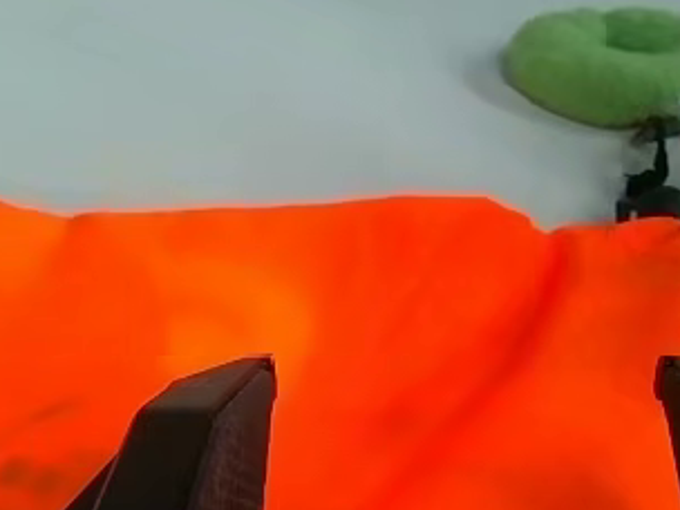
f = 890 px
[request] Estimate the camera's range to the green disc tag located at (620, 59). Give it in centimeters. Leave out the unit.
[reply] 28.1
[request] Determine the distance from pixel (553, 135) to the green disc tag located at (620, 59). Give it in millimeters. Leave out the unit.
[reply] 35
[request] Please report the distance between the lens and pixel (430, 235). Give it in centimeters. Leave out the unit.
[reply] 16.9
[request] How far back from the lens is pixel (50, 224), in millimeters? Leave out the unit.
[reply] 161
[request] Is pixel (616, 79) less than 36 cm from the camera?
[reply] yep
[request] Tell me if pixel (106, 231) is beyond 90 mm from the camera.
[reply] yep
